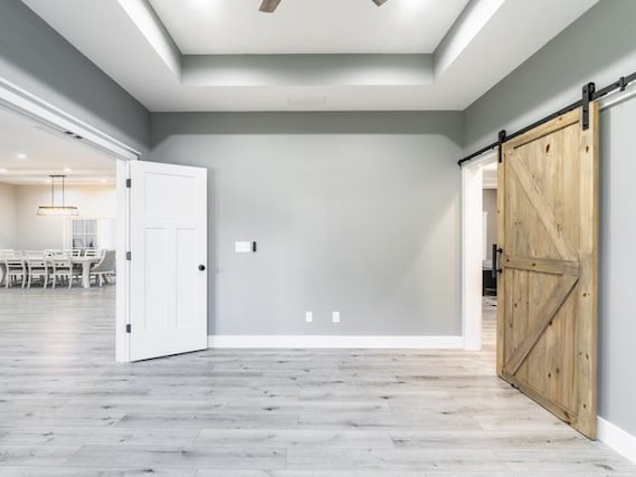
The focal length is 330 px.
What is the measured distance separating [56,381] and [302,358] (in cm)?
218

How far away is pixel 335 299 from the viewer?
370 centimetres

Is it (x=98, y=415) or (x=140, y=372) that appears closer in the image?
(x=98, y=415)

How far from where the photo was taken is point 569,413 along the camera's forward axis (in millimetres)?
2222

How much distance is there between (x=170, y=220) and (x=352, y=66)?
2.33 m

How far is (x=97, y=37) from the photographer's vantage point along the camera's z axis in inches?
89.4

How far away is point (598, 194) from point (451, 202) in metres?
1.70

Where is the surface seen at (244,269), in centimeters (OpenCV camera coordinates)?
(-83, 35, 366)

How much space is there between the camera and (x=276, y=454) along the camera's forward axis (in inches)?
74.0

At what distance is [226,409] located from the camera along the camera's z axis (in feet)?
7.71

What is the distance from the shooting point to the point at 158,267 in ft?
10.8

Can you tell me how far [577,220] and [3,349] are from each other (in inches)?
215

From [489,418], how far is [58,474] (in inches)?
103

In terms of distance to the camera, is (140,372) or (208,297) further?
(208,297)

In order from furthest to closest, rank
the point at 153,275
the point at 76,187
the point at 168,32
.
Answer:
the point at 76,187 > the point at 153,275 > the point at 168,32

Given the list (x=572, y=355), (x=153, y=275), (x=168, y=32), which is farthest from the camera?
(x=153, y=275)

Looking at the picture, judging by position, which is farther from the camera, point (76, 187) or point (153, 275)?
point (76, 187)

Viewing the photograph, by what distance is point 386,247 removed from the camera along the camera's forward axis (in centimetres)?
371

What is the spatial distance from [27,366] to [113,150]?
2.23m

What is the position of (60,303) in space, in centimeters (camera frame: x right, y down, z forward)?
(-489, 123, 606)

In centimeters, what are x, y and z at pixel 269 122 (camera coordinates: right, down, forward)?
(-54, -129, 364)

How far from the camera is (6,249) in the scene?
8.92 meters

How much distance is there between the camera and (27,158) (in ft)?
21.4
